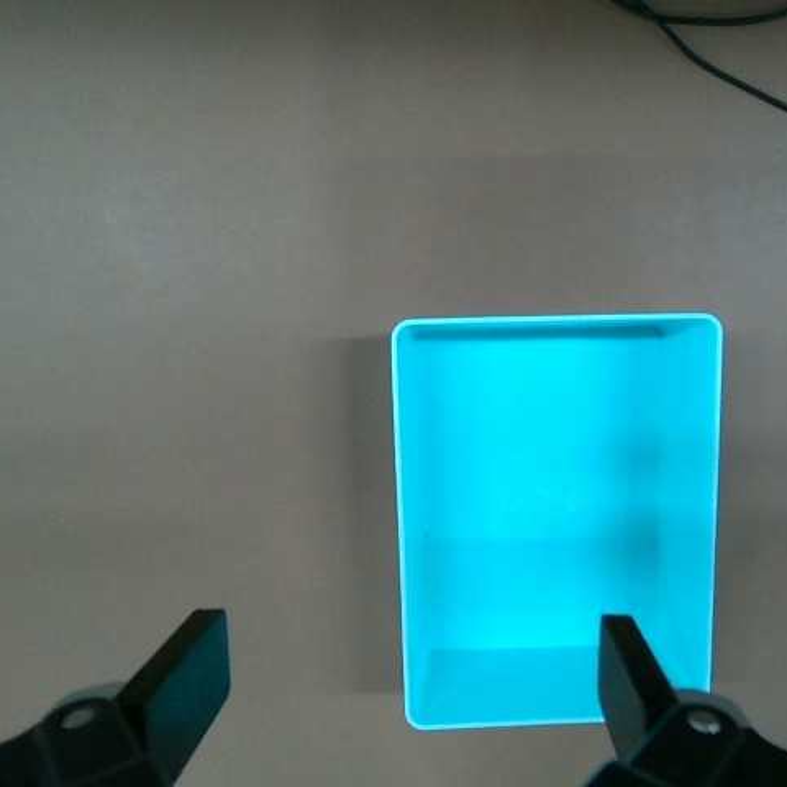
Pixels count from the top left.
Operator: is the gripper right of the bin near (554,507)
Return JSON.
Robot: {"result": false}
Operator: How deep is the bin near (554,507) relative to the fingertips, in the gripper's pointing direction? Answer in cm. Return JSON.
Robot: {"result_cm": 39.4}
